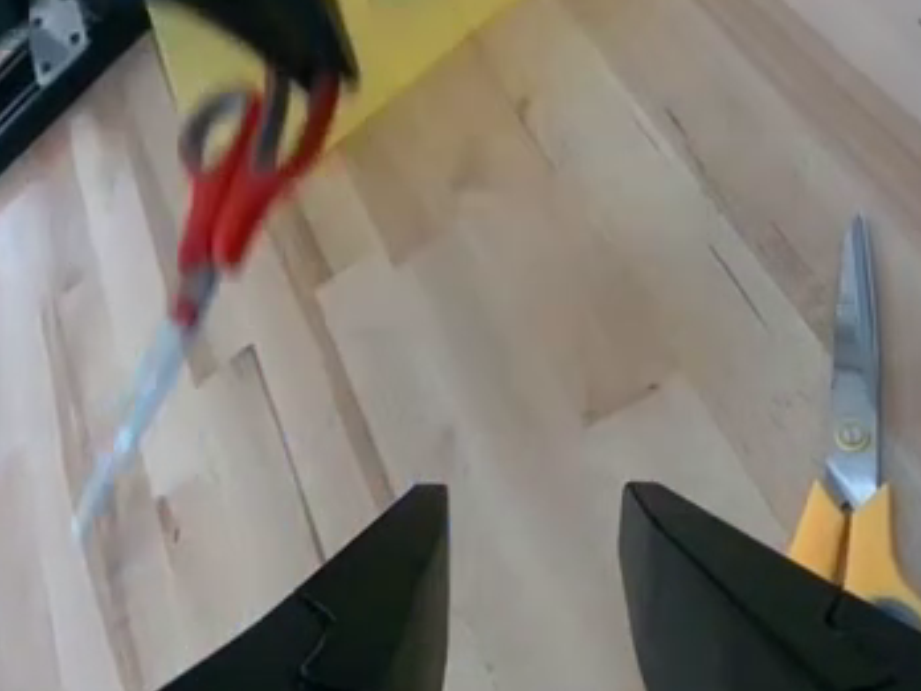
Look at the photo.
From the end effector fingertips to the yellow-handled scissors at column 850, row 451 it is 0.210 m.
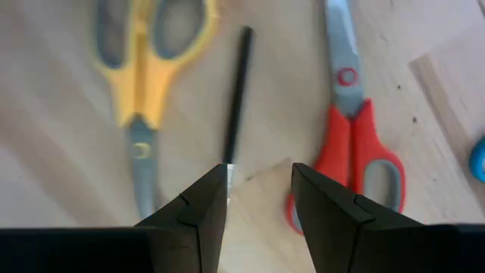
From the end effector fingertips to the thin black brush at column 236, row 91 it is 0.064 m.
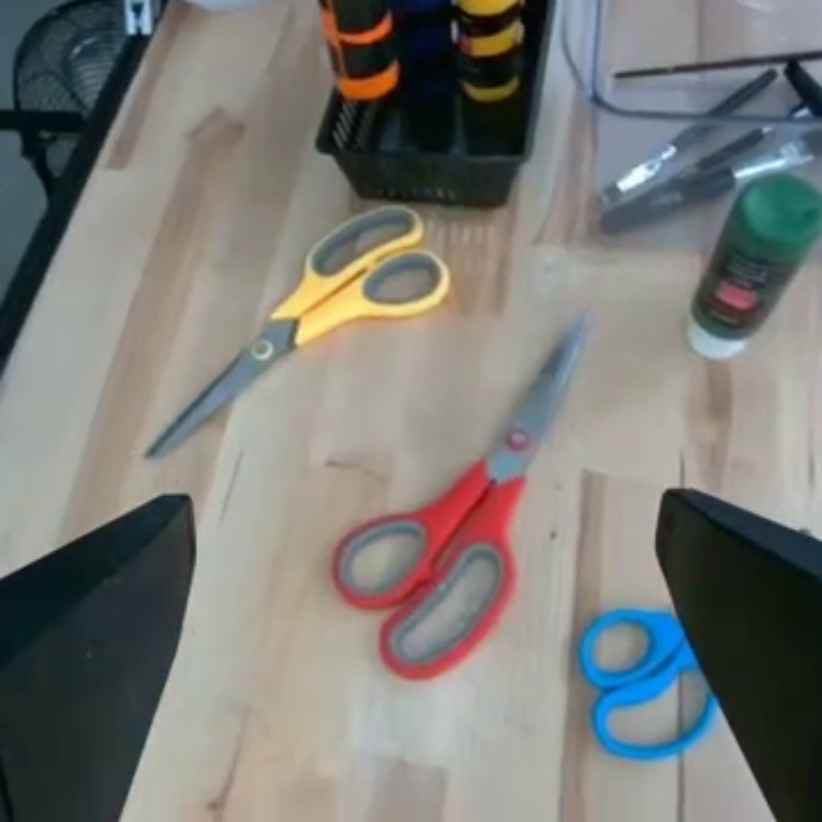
From the end effector fingertips to the pots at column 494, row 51 it is 0.382 m.
